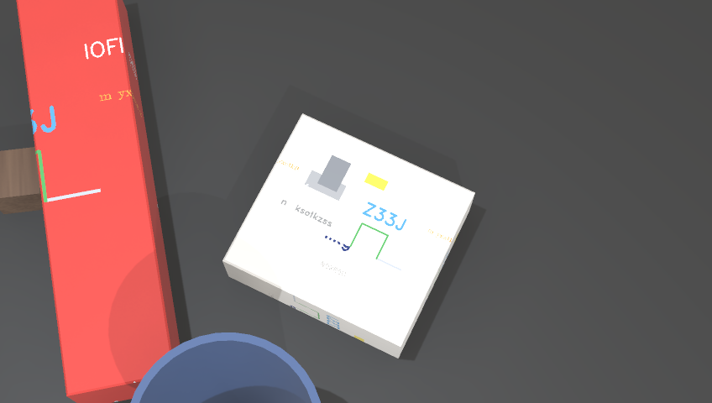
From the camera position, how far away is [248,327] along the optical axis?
52.1 centimetres

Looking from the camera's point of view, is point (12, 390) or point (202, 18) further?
point (202, 18)

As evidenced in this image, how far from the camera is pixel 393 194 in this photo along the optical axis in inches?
20.06

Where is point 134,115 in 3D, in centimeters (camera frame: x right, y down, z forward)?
(-9.7, -3.8, 51.3)

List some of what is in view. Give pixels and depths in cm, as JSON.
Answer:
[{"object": "block", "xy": [19, 181], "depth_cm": 51.8}]

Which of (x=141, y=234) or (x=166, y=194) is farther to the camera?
(x=166, y=194)

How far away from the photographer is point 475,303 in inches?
20.65

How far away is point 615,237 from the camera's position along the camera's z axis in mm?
534

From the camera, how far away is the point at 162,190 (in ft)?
1.773

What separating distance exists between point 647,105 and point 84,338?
0.280m

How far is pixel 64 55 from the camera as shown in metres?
0.521

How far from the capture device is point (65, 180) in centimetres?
50.3

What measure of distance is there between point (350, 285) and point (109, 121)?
0.128 metres

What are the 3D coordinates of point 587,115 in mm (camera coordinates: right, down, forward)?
(110, -41, 553)

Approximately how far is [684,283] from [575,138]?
3.28 inches

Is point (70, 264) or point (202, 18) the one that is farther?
point (202, 18)

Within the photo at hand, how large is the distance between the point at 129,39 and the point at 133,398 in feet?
0.673

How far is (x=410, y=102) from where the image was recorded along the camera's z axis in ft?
1.819
